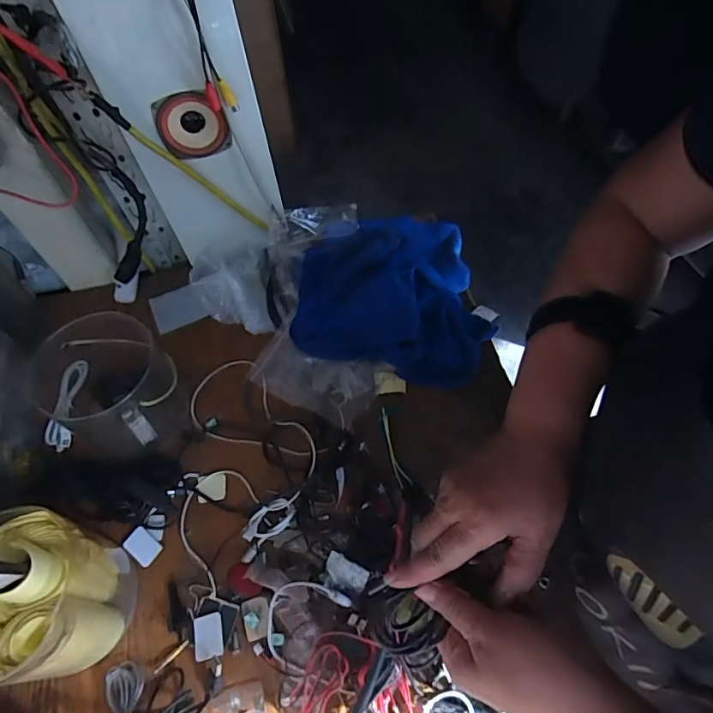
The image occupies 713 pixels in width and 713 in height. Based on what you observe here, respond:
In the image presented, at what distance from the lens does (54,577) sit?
40.8 cm

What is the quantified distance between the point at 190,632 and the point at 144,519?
12.3 centimetres

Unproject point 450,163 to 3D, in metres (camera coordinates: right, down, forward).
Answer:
(0.367, -0.755, 1.890)

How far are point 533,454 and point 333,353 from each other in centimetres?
31.0

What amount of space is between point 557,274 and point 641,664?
270mm

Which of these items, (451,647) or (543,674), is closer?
(543,674)

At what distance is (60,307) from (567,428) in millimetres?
655

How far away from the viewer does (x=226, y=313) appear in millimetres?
606

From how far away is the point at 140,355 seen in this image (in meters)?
0.604

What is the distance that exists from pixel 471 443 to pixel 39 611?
434mm

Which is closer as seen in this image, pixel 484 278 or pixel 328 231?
pixel 328 231

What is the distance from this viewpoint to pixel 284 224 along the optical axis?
645mm

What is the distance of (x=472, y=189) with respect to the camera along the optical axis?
179.0 cm

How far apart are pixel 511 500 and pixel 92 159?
0.575 metres

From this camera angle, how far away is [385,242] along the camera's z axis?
0.638m

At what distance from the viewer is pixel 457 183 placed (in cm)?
181.0

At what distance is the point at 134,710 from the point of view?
16.95 inches

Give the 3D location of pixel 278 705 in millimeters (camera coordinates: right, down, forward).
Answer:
(-71, 315, 436)

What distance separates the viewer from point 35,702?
1.455 ft

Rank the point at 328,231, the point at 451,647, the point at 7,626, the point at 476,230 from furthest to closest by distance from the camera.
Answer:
the point at 476,230
the point at 328,231
the point at 7,626
the point at 451,647

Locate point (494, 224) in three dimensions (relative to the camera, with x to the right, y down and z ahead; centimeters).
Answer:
(50.2, -48.3, 176.5)

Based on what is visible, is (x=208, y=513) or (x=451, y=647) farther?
(x=208, y=513)

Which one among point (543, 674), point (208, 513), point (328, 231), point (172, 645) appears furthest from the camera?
point (328, 231)
